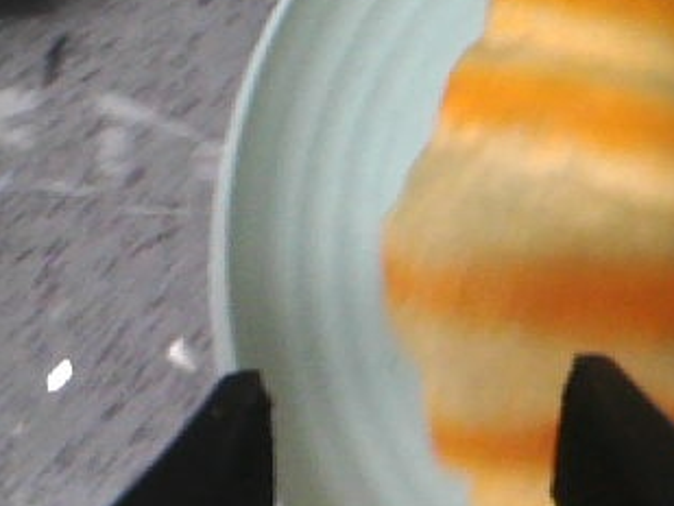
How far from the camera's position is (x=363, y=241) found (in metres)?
0.224

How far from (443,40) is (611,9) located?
1.93 inches

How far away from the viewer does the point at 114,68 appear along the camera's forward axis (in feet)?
0.801

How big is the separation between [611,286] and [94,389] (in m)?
0.121

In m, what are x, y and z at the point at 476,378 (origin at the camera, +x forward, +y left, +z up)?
(0.179, -0.023, -0.021)

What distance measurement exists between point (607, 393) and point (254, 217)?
0.414ft

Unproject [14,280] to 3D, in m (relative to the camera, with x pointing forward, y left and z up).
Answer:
(0.245, 0.071, -0.006)

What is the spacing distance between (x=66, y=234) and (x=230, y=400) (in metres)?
0.147

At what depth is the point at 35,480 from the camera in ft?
0.789

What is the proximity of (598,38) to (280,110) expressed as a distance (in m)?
0.070

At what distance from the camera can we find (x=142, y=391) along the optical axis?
0.237 meters

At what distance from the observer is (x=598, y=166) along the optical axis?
173 mm

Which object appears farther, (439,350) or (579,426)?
(439,350)

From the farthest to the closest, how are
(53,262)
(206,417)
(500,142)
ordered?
(53,262), (500,142), (206,417)

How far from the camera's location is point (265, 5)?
23.7cm

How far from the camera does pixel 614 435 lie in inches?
3.73

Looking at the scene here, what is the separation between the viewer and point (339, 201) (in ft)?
0.736

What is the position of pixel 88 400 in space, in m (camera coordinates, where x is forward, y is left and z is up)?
(0.239, 0.053, -0.031)

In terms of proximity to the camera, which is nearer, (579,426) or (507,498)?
(579,426)

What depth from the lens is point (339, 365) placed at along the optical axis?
0.222 meters

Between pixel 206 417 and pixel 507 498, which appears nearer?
pixel 206 417

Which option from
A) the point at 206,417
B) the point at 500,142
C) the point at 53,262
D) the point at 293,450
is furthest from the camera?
the point at 53,262

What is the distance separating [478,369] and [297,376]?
0.173ft
